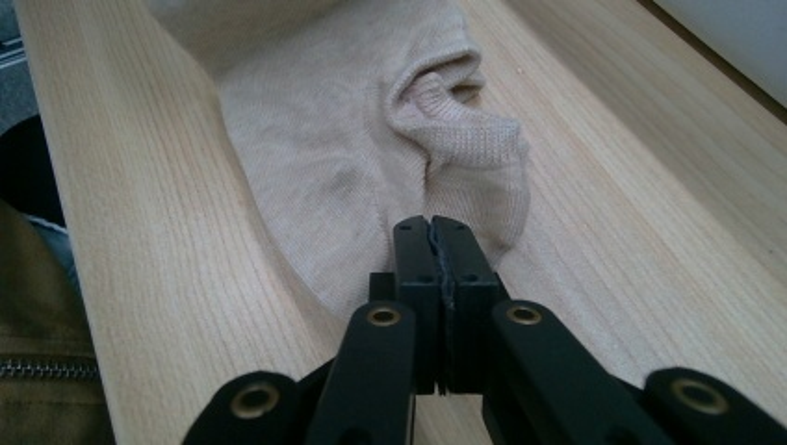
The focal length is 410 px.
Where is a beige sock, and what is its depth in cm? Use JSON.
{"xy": [348, 78], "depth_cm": 13.0}
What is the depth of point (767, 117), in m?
0.13
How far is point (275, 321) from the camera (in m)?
0.11
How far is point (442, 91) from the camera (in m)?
0.12
